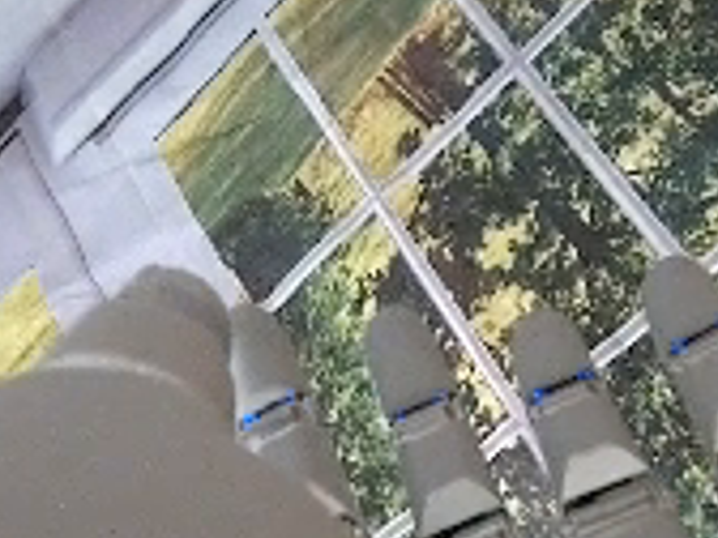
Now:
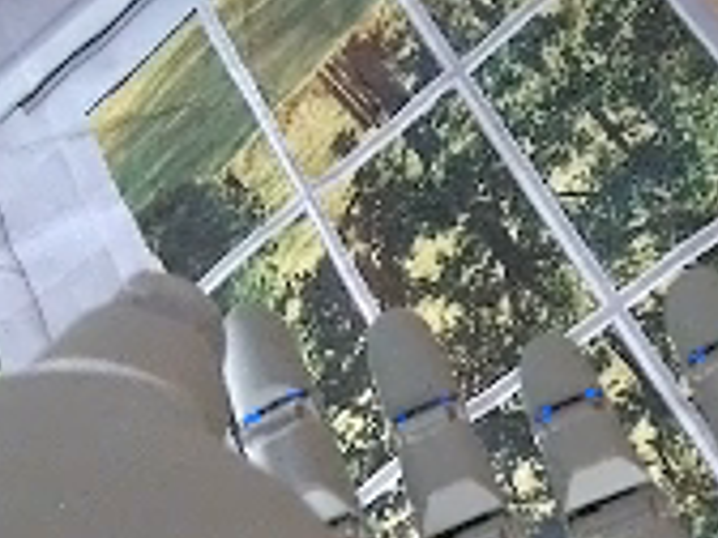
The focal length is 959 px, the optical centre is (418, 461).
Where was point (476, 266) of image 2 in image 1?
[548, 251]
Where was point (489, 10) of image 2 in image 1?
[545, 0]
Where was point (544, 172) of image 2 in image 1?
[612, 153]
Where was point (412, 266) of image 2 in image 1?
[484, 257]
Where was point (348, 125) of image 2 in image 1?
[411, 126]
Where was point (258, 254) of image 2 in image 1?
[330, 258]
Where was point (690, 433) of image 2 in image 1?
out of view
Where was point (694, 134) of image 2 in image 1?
out of view
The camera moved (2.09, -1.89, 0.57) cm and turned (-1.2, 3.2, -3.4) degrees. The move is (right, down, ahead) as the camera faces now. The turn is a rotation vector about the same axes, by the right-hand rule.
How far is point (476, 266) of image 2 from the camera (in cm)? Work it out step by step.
In image 1: (548, 251)
Lens distortion: small, but non-square pixels can throw off triangulation
Depth by eye ≈ 62.9 cm
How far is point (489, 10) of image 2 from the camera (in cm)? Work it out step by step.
In image 1: (545, 0)
Lens distortion: small, but non-square pixels can throw off triangulation
Depth by eye ≈ 66.6 cm
